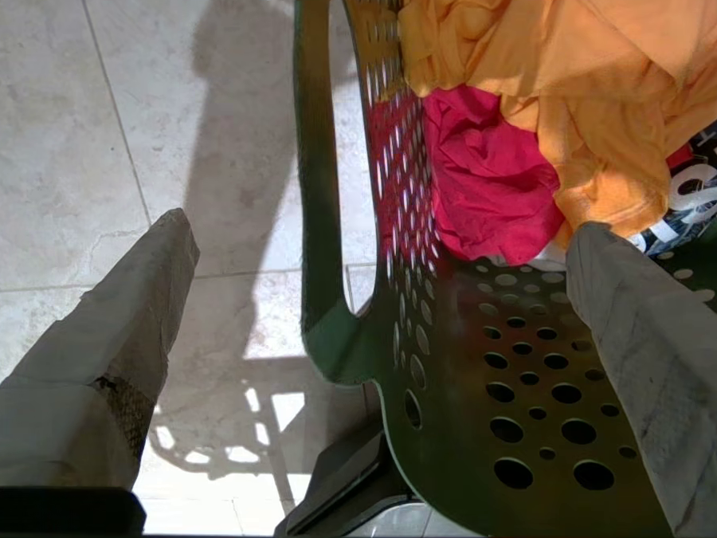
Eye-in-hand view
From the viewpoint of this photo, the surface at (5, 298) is 59.7 centimeters away.
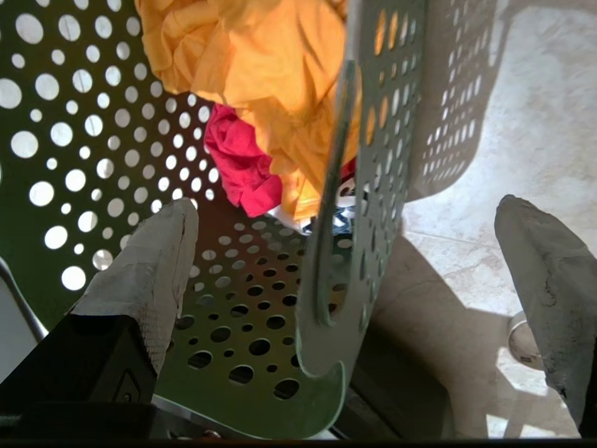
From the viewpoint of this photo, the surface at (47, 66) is 30.3 centimeters away.
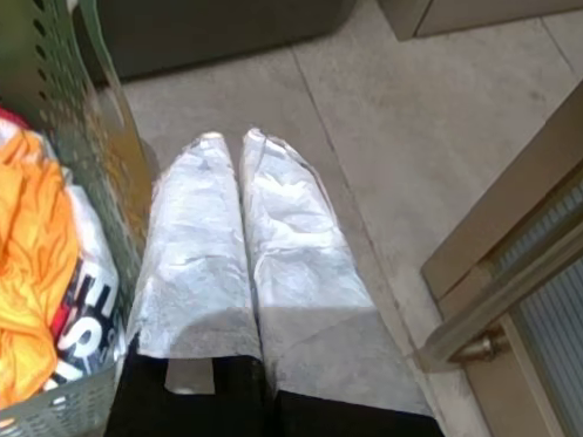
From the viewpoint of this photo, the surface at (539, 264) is 52.7 centimeters away.
